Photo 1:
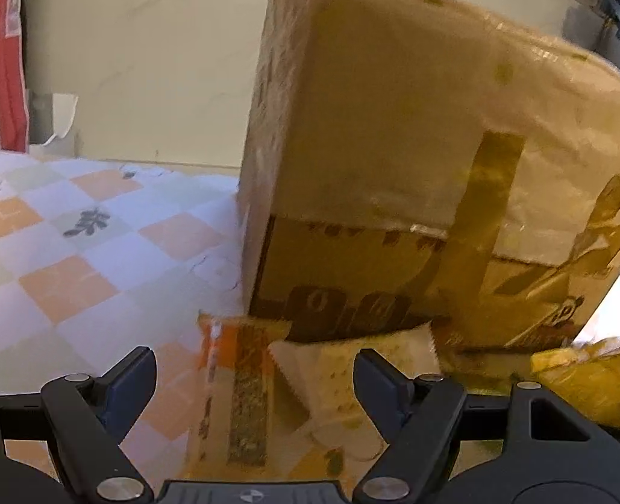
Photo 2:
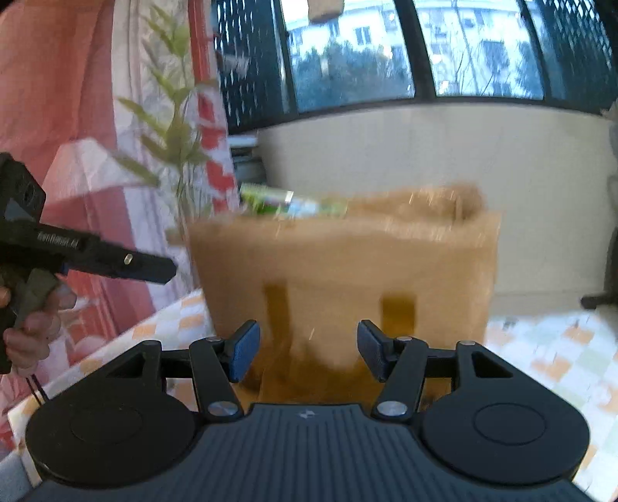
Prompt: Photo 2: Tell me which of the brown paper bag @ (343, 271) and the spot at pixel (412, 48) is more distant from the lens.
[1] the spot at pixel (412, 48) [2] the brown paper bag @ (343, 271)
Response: 1

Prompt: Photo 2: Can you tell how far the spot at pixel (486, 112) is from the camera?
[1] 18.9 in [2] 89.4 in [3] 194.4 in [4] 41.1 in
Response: 4

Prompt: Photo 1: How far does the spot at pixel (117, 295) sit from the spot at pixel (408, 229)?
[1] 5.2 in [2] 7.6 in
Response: 2

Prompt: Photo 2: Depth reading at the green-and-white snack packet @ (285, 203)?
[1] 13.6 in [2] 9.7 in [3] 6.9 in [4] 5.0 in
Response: 1

